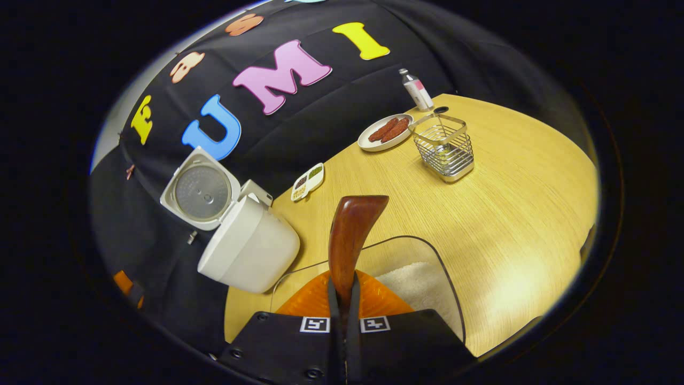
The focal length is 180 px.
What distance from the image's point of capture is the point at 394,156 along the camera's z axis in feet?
1.362

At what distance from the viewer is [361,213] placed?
0.315 feet

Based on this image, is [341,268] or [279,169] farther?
[279,169]

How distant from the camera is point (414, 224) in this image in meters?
0.256

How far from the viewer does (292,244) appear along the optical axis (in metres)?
0.338

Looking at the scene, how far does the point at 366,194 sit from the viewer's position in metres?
0.386

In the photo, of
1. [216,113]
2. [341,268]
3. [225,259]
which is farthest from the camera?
[216,113]

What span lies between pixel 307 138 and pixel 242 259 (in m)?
0.602

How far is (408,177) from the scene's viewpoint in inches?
13.21

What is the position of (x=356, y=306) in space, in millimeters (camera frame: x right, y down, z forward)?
(8, 74, 81)

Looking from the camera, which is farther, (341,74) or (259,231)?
(341,74)

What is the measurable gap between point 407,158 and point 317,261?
333 millimetres

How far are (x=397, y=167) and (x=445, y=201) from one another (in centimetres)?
16.6

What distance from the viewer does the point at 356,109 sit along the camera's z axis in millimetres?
647

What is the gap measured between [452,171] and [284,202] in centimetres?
59.0

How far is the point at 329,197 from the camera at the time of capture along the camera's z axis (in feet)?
1.563

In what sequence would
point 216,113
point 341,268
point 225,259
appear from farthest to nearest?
point 216,113, point 225,259, point 341,268

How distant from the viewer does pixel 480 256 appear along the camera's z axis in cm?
14.9

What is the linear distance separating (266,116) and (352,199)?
0.708 m

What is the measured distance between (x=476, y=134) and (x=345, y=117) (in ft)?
1.761

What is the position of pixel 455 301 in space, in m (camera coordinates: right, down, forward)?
(0.134, 0.143, 0.130)

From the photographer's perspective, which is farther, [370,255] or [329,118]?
[329,118]

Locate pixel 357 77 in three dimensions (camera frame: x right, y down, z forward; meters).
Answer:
(0.060, -0.574, 0.552)
